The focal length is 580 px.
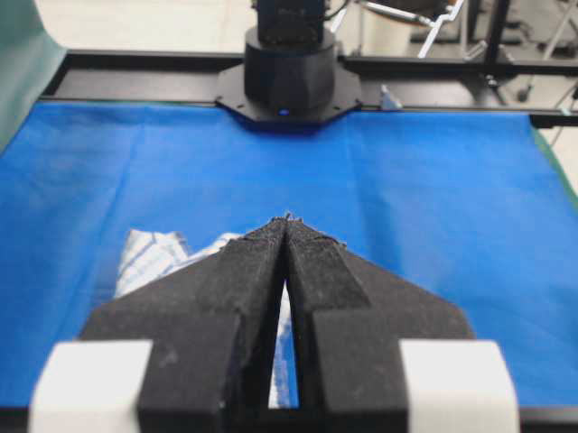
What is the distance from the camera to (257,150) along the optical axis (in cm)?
73.5

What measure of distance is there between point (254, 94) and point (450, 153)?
0.281 meters

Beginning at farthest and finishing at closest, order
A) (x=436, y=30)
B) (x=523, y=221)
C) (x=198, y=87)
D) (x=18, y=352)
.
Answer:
(x=436, y=30) → (x=198, y=87) → (x=523, y=221) → (x=18, y=352)

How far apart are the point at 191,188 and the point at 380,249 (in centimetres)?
22.8

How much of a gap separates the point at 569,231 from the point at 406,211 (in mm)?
171

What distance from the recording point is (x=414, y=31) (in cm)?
274.6

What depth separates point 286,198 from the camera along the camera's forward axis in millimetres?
647

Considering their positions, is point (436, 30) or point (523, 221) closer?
point (523, 221)

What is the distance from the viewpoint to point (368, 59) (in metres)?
0.954

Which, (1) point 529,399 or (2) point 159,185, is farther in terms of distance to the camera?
(2) point 159,185

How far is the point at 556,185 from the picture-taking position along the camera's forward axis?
0.686 metres

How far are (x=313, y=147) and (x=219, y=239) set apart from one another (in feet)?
0.774

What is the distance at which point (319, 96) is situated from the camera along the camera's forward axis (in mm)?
801

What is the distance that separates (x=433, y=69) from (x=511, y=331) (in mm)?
930

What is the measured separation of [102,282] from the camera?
4.62 inches

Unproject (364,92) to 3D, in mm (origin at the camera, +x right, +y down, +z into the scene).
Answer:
(132, -185, 885)

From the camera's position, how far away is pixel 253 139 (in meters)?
0.758

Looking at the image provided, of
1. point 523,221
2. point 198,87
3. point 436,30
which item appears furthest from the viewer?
point 436,30

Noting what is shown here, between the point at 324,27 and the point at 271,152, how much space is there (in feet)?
0.667

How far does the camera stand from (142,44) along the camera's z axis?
244.3 centimetres

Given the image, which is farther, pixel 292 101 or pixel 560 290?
pixel 292 101

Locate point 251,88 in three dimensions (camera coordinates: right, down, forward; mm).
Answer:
(-38, -175, 814)

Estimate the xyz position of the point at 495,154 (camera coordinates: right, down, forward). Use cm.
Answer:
(28.1, -7.5, 74.3)
